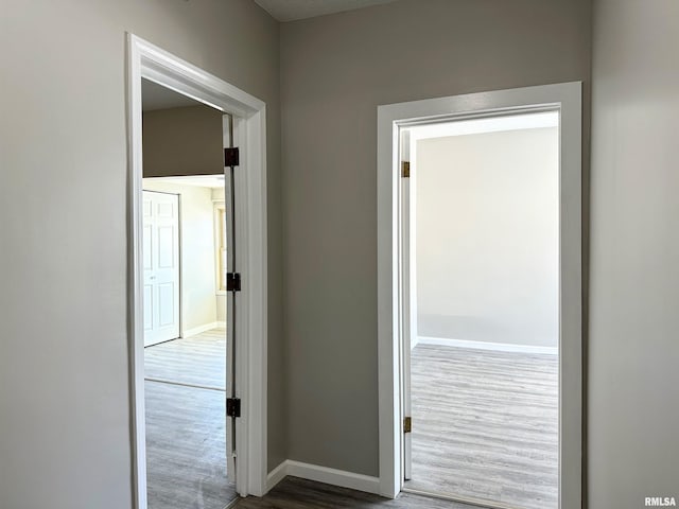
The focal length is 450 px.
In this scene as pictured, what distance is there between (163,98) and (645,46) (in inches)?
155

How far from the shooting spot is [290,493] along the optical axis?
2.52m

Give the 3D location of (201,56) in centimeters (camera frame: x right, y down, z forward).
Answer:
(-61, -88, 201)

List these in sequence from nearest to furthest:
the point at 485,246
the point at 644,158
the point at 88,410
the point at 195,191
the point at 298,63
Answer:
1. the point at 644,158
2. the point at 88,410
3. the point at 298,63
4. the point at 485,246
5. the point at 195,191

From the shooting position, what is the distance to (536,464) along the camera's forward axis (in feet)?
9.29

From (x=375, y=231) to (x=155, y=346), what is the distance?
4935 millimetres

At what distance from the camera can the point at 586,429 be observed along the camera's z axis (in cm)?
209

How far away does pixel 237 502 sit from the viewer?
8.02ft

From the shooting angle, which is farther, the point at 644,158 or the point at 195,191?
the point at 195,191

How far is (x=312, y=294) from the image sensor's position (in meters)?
2.66

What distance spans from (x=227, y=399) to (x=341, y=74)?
1952mm

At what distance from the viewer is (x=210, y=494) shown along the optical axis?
2539 mm

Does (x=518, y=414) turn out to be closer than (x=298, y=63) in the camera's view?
No

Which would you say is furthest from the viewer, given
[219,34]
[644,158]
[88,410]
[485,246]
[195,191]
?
[195,191]

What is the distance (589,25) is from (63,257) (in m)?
2.36

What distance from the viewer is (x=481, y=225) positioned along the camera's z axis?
19.3 ft

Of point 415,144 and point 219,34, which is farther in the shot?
point 415,144

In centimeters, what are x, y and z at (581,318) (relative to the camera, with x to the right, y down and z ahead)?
(113, 30, 211)

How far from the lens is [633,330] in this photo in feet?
4.23

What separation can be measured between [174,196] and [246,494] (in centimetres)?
510

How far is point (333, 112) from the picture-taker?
2572mm

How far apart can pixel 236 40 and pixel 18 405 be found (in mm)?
1843

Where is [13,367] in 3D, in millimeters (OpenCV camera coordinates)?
(-908, 315, 1260)
